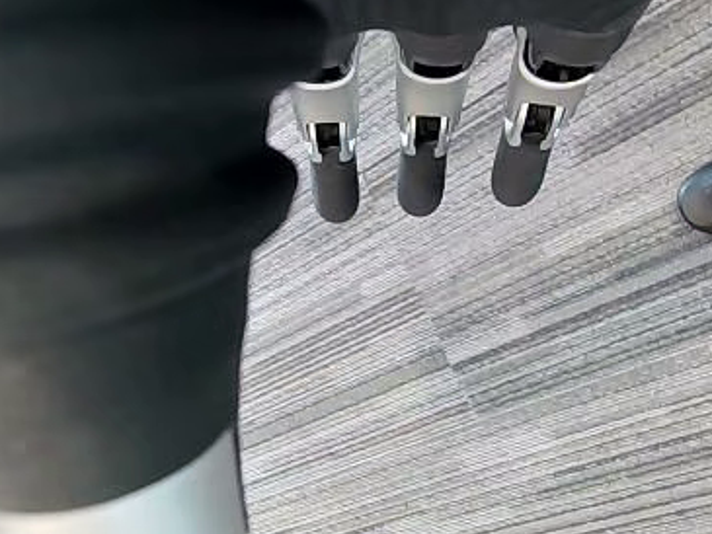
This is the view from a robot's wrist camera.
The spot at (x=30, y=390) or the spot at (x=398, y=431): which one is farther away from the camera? spot at (x=398, y=431)
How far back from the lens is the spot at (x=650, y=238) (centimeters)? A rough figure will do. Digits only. 55
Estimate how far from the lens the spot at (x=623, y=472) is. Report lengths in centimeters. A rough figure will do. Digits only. 60
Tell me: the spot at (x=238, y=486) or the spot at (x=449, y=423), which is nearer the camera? spot at (x=238, y=486)
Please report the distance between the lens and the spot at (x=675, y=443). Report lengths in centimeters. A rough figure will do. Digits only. 57
